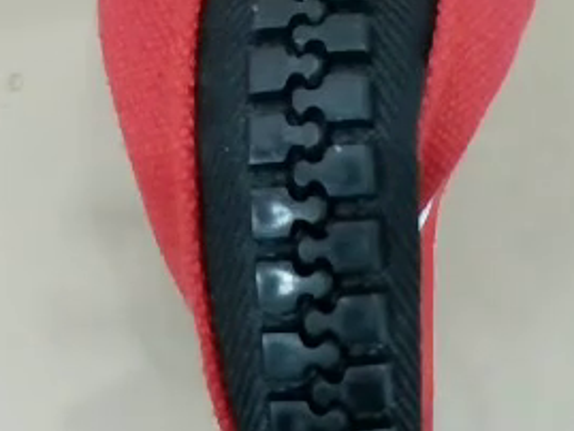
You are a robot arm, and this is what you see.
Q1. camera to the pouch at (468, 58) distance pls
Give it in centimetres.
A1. around 10 centimetres

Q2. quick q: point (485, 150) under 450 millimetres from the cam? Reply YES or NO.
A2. YES

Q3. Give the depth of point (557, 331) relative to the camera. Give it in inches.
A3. around 11 inches

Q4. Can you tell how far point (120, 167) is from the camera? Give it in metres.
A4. around 0.24 metres

